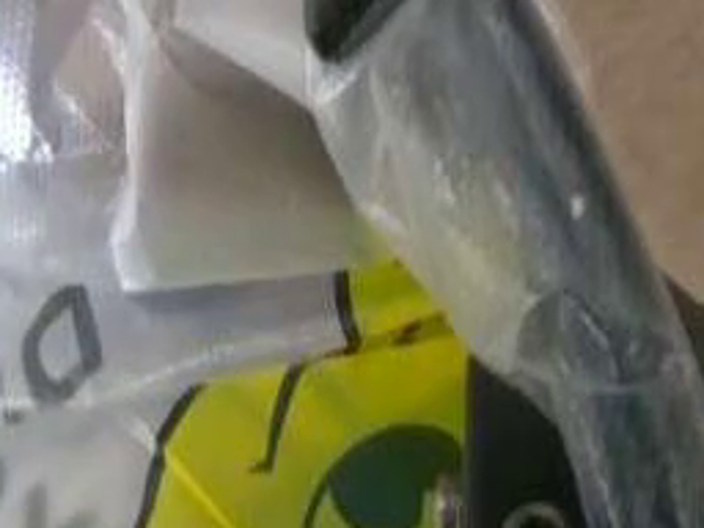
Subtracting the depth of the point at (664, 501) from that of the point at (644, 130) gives 13.4 inches.
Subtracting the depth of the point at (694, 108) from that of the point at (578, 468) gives -12.4 inches.
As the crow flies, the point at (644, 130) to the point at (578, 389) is 14.3 inches.
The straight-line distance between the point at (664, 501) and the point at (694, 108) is 14.0 inches.
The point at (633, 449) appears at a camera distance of 3.6 inches.
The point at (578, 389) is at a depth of 3.8 inches.
